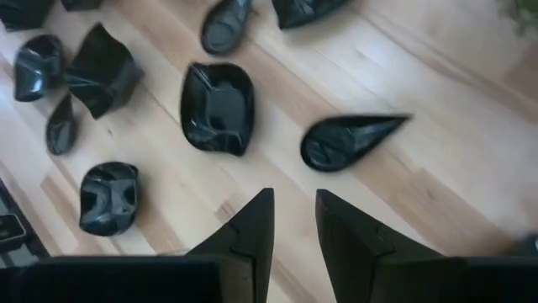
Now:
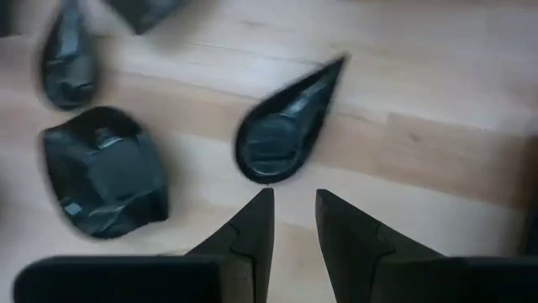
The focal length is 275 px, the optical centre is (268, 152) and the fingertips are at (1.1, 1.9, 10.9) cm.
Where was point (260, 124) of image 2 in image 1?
[329, 128]
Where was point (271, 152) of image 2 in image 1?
[326, 150]
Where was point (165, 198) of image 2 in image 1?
[245, 142]
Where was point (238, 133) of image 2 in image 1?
[312, 127]
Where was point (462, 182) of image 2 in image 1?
[445, 241]
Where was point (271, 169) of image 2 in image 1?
[321, 161]
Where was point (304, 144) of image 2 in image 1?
[351, 156]
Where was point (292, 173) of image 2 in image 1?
[333, 171]
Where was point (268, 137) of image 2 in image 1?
[329, 139]
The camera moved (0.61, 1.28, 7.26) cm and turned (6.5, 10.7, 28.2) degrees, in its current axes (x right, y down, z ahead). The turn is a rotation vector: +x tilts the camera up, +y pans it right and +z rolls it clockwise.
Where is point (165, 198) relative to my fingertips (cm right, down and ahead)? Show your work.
Same point in image 1: (245, 142)
Lens distortion: small
With the camera's turn undone = (245, 142) rotated by (-6.5, -10.7, -28.2) degrees = (199, 198)
Shift in x = 199 − 165 = 34 px
Pixels from centre = 199 − 268 = -69 px
Depth = (focal length × move right − pixels from centre × move ahead) ÷ shift = (275 × 0.61 − (-69) × 7.26) ÷ 34 = (167.75 − (-500.94)) ÷ 34 = 668.69 ÷ 34 = 19.7 cm
Right of the camera = (x − centre x) × depth ÷ focal length = (165 − 268) × 19.7 ÷ 275 = -7.4 cm
Down from the camera = (y − centre y) × depth ÷ focal length = (198 − 152) × 19.7 ÷ 275 = 3.3 cm
From the fingertips = (right, down, depth) − fingertips = (-7.4, 3.3, 19.7) − (1.1, 1.9, 10.9) = (-8.5, 1.4, 8.8) cm
Would the fingertips close on that exact spot? no
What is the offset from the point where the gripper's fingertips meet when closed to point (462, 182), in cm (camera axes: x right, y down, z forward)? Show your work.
Same point in image 1: (445, 241)
Lens distortion: small
With the camera's turn undone = (445, 241) rotated by (-6.5, -10.7, -28.2) degrees = (410, 188)
Shift in x = 410 − 462 = -52 px
Pixels from centre = 410 − 268 = 142 px
Depth = (focal length × move right − pixels from centre × move ahead) ÷ shift = (275 × 0.61 − 142 × 7.26) ÷ (-52) = (167.75 − 1030.92) ÷ (-52) = -863.17 ÷ (-52) = 16.6 cm
Right of the camera ≈ 11.9 cm
Down from the camera ≈ 1.8 cm
From the fingertips = (right, down, depth) − fingertips = (11.9, 1.8, 16.6) − (1.1, 1.9, 10.9) = (10.8, -0.1, 5.7) cm
Would the fingertips close on that exact spot? no
